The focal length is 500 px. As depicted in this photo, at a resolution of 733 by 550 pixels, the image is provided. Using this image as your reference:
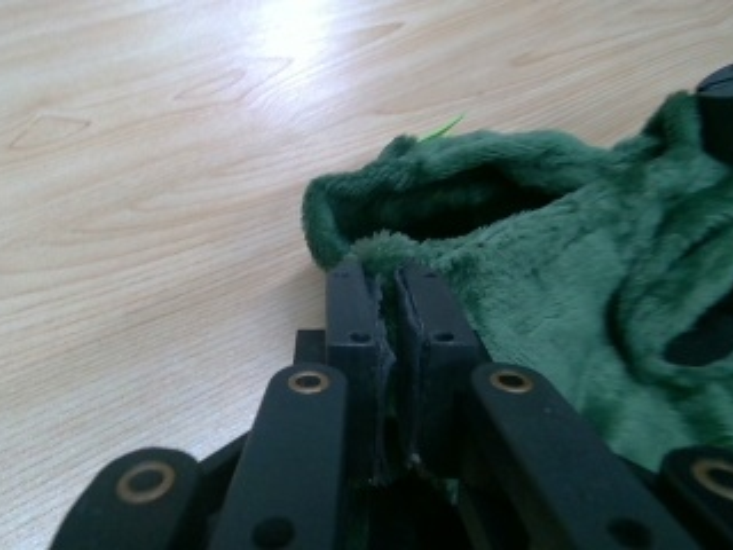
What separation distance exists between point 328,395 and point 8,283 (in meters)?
0.149

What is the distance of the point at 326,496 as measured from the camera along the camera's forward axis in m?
0.050

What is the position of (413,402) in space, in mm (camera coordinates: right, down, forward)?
(8, 21, 83)

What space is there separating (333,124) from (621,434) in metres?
0.165

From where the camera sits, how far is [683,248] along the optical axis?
15.0cm

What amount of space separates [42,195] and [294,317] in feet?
0.349

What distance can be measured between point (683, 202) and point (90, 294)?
190 millimetres

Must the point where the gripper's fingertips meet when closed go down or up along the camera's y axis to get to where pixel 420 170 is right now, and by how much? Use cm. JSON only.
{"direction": "up", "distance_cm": 3.2}

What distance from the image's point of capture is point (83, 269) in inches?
6.56

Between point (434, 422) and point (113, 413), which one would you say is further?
point (113, 413)

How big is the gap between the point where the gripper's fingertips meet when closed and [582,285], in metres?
0.064

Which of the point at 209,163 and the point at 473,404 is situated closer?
the point at 473,404

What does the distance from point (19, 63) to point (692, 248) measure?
27.0 centimetres

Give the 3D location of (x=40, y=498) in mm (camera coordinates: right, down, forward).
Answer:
(-91, 62, 131)

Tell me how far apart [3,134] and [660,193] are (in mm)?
237

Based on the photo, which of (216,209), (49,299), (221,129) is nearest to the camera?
(49,299)

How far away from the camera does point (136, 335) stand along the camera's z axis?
159 millimetres

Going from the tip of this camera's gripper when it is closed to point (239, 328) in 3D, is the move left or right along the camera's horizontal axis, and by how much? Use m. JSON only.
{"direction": "left", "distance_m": 0.045}

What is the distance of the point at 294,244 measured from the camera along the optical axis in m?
0.189

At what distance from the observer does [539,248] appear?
12.9cm

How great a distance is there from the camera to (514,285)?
0.123 m

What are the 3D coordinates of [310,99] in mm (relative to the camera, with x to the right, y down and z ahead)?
(-27, -82, 230)

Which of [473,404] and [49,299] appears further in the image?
[49,299]

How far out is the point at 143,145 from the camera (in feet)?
0.652

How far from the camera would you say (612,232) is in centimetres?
14.7

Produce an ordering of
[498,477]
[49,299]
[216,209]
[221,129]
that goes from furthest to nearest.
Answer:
[221,129], [216,209], [49,299], [498,477]

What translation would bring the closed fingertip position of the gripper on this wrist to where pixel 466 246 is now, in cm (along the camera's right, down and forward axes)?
(2.2, -0.9, 0.8)
